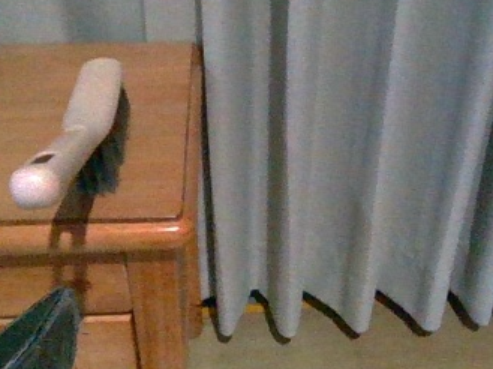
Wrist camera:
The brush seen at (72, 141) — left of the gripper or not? yes
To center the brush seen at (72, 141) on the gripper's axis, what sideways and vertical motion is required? 0.141 metres left, 0.112 metres down
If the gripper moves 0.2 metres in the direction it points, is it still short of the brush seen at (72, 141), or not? yes
